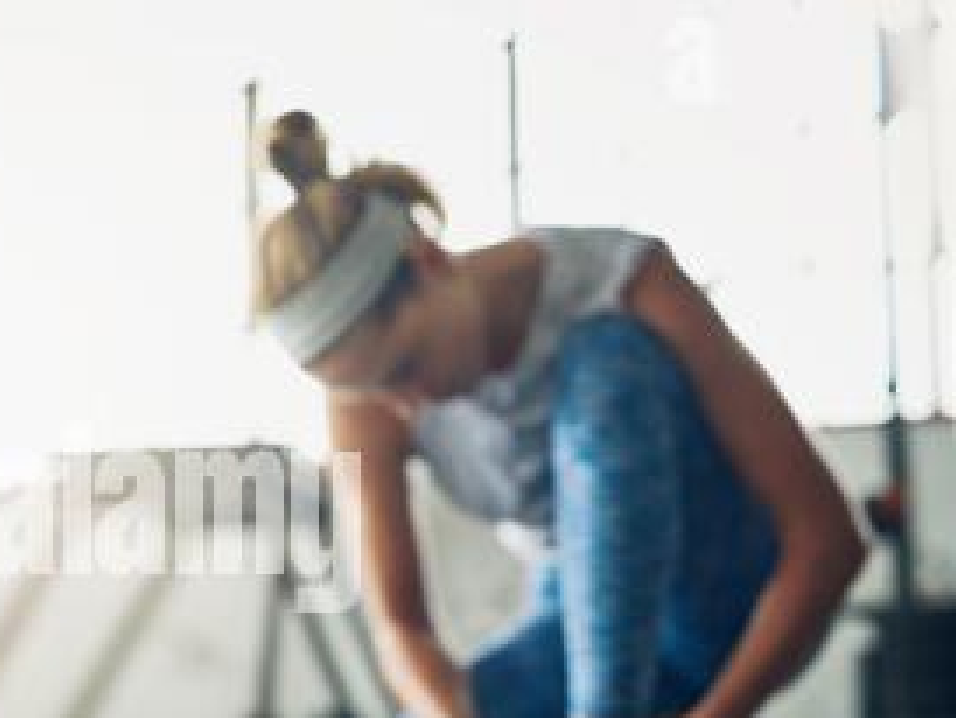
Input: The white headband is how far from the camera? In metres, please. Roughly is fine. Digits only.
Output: 2.6
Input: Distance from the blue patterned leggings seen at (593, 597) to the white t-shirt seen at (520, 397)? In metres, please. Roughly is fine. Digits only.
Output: 0.2
